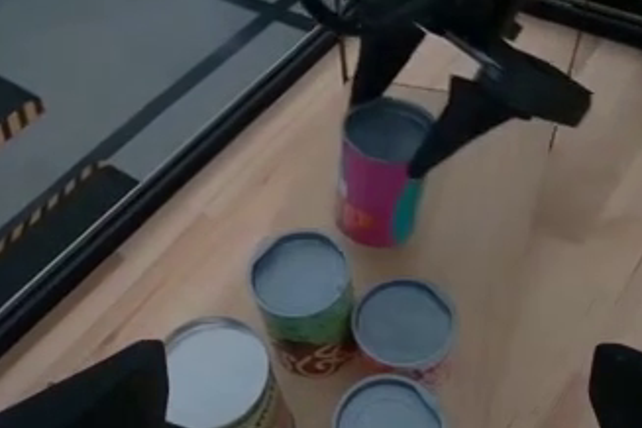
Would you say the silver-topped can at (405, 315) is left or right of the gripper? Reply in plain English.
Horizontally, the silver-topped can at (405, 315) is offset from the gripper to the right.
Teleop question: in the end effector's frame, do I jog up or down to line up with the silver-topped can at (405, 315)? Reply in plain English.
For pointing at the silver-topped can at (405, 315), the required vertical shift in gripper coordinates is down.
